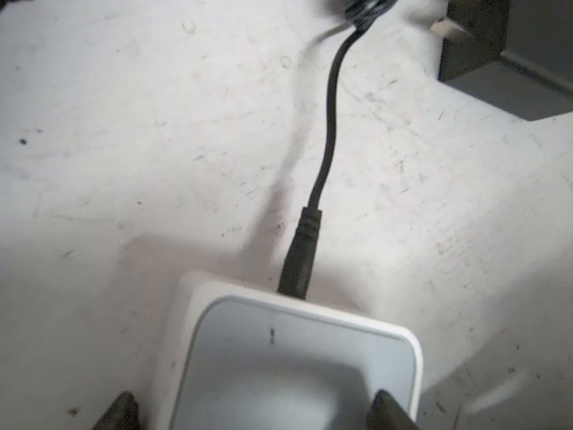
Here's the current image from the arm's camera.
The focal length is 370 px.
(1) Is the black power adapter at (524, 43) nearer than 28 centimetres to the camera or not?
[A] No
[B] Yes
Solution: [B]
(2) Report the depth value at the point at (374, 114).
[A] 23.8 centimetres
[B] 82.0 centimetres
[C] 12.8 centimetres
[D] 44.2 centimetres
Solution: [C]
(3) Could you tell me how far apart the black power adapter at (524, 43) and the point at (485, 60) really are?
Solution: 1.2 centimetres
